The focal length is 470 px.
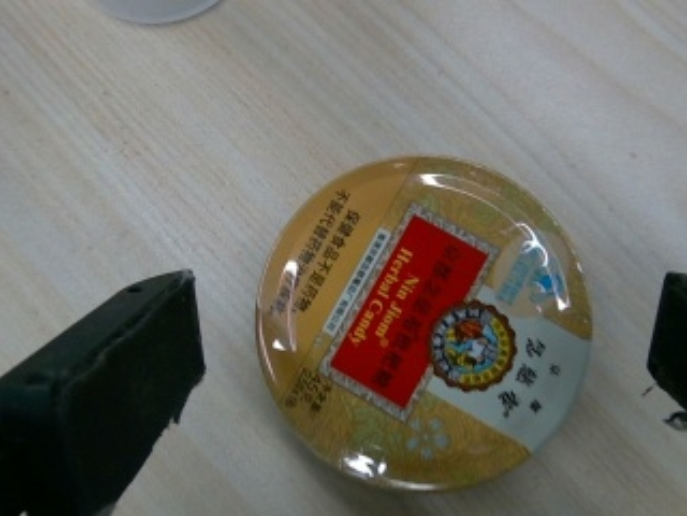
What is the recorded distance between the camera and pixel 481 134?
0.121 meters

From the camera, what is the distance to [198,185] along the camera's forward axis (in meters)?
0.129

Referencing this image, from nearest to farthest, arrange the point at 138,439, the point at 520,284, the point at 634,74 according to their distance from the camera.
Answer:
the point at 138,439
the point at 520,284
the point at 634,74

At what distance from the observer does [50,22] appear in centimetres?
13.9

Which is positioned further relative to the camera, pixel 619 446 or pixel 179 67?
pixel 179 67

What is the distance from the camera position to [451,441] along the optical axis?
0.095m

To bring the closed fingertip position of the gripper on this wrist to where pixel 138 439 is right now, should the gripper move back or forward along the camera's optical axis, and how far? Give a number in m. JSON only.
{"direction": "back", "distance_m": 0.040}

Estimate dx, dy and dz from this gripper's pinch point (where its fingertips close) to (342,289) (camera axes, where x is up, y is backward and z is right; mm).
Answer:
(0, 10, -19)

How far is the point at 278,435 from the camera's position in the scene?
12.0cm

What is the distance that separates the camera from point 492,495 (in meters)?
0.112

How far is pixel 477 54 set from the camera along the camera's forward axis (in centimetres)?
12.3

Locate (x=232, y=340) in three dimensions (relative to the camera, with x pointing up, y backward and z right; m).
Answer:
(-0.021, -0.124, -0.028)

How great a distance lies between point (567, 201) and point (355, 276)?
0.061 m

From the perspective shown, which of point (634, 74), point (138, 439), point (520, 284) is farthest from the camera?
point (634, 74)

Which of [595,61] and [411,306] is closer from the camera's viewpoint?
[411,306]

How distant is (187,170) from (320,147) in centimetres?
3.7

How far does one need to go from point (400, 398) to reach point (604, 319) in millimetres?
58

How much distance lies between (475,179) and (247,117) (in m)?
0.065

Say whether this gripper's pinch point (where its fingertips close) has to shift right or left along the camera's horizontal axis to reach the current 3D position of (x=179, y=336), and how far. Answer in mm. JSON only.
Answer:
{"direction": "left", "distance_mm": 46}

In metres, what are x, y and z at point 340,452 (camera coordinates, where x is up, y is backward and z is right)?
(-0.041, -0.098, 0.000)

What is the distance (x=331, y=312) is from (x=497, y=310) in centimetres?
3.5

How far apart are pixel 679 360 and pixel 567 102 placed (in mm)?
73

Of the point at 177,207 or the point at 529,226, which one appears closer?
the point at 529,226

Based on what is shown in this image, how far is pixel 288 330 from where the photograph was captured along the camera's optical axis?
102mm

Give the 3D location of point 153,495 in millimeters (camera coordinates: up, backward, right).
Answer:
(-60, -122, -48)

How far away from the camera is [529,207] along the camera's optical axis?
3.89 inches

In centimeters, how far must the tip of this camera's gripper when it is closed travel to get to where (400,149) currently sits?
3.8
